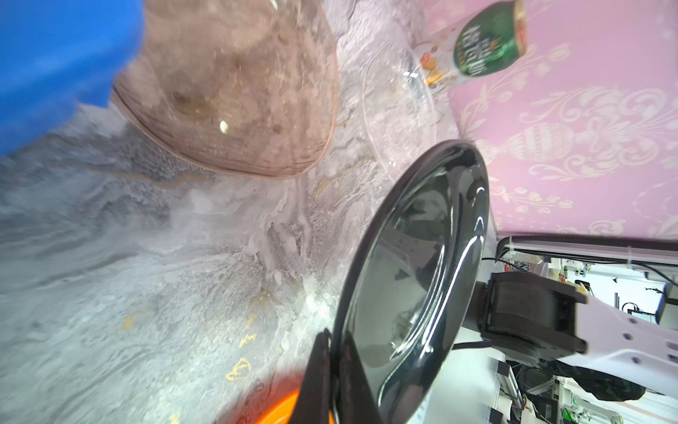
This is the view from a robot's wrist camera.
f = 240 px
depth of the point at <138, 76>
A rough figure will do. Spell it out.
=> one hundred twenty-four millimetres
Of the point at <224, 374> and the point at <81, 281>, which sits deeper in the scene?
=> the point at <224, 374>
need distance the point at <463, 396> to the point at <138, 76>
A rough figure will do. Spell it out.
=> six hundred twenty-three millimetres
the depth at the point at <463, 396>? A rough figure will do. Spell it out.
=> four hundred fifty-three millimetres
Need depth of the point at <125, 253> from the camera. A rough figure will do. Spell it out.
=> one hundred twenty-one millimetres
Can you tell how far the point at <451, 163> is from the camera? A rough figure will do. Spell it out.
=> one hundred twenty-three millimetres
